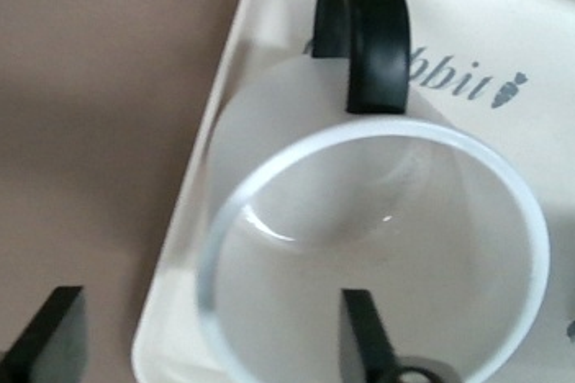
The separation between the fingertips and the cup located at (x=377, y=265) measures 9.2 cm.
